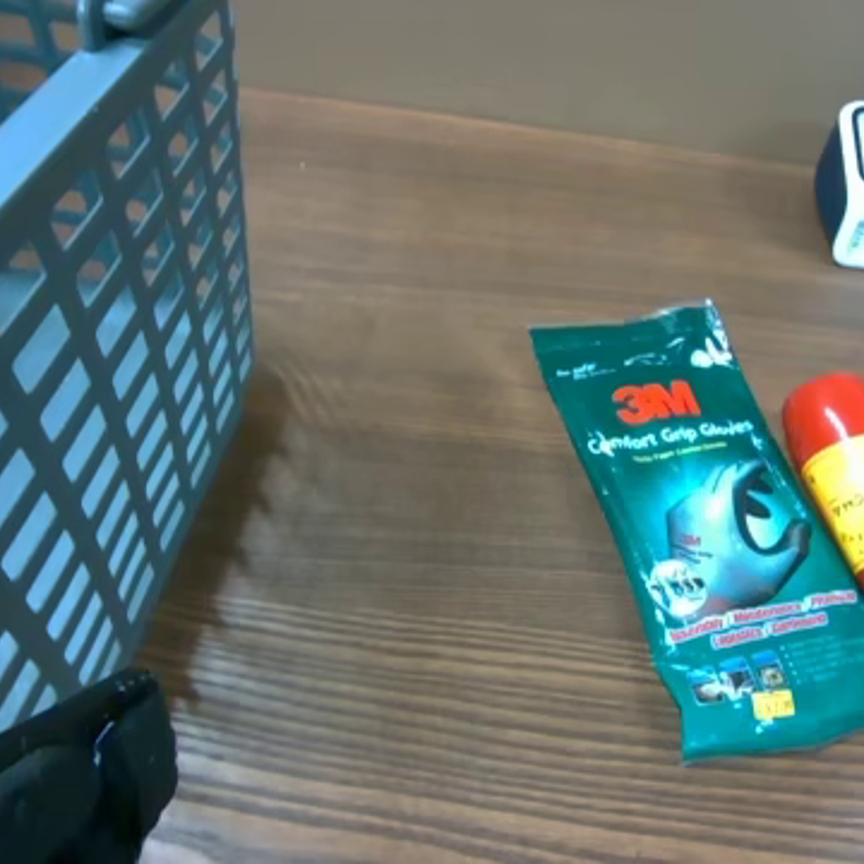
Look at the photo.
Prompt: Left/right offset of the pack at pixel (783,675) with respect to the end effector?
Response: 116 millimetres to the right.

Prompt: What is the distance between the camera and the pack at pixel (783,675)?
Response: 388 millimetres.

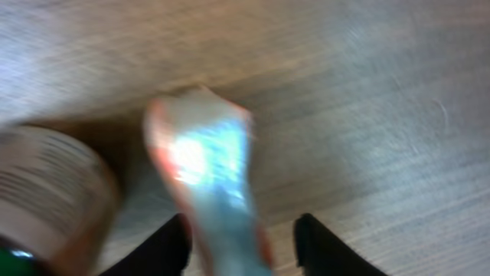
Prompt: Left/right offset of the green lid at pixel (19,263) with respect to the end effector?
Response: 62 millimetres to the left.

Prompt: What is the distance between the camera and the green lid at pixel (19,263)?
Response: 68 millimetres.

